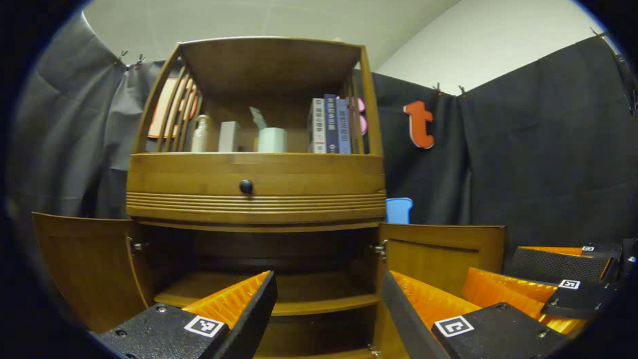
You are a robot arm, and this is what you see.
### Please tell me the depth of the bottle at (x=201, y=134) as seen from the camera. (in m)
about 0.592 m

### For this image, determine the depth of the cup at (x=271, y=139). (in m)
about 0.551 m

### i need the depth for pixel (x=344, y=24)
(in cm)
about 158.2 cm

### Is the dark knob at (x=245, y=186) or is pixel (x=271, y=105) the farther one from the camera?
pixel (x=271, y=105)

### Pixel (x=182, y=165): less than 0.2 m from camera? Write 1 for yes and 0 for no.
0

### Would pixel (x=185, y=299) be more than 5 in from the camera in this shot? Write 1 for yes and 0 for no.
1

